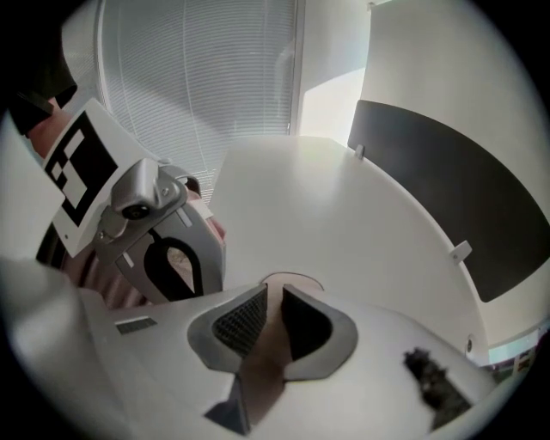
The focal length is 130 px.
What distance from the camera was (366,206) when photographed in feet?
0.918

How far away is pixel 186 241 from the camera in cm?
8.6

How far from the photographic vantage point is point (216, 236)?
9.7cm

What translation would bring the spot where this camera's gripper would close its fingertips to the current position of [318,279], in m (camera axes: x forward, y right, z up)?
(0.069, 0.069, -0.037)

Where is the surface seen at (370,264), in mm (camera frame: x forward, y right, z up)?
(184, 160, -77)

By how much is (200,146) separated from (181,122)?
19.1 cm

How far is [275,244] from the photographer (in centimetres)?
21.9

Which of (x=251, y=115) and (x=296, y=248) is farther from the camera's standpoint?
(x=251, y=115)

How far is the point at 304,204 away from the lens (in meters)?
0.285

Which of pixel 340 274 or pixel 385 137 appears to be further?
pixel 385 137

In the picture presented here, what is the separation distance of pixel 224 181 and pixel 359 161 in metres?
0.541

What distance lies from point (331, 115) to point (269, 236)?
83.3cm

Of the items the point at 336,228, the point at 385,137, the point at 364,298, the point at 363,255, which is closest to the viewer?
the point at 364,298

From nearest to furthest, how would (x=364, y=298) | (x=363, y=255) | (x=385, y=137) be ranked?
(x=364, y=298), (x=363, y=255), (x=385, y=137)

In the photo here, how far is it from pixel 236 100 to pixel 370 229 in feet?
2.715

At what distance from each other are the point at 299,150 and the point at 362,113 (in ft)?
1.066

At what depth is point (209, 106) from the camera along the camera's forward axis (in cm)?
53.1

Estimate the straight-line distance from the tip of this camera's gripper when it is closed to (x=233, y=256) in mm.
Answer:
119

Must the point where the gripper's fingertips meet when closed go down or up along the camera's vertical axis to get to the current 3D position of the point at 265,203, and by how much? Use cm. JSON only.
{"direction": "up", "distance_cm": 8.9}

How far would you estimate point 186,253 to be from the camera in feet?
0.299

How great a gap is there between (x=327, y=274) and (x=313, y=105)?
844 mm

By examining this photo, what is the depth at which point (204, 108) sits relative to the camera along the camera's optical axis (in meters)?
0.531

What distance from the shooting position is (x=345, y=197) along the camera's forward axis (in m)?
0.304

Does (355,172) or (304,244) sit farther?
(355,172)

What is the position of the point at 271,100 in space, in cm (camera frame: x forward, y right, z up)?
(55.4, -2.4, 64.3)

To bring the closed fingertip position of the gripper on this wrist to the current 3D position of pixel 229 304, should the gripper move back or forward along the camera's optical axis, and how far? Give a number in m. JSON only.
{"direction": "back", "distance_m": 0.040}

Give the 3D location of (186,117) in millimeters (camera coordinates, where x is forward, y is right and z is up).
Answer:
(542, -516, 587)
